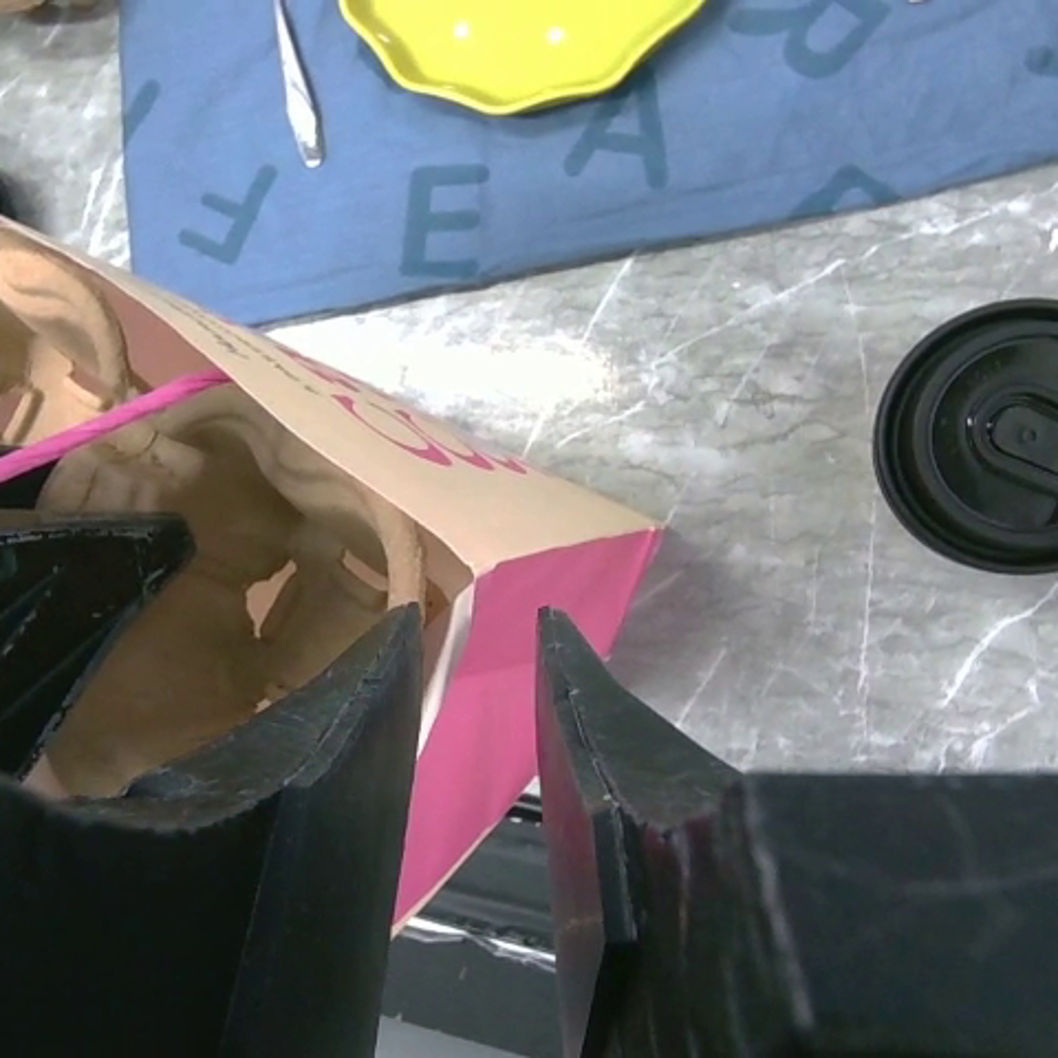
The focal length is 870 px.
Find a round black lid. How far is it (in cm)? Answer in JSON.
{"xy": [1026, 452], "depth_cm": 27.2}
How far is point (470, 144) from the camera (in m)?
0.422
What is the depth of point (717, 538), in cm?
39.5
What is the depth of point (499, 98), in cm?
40.9
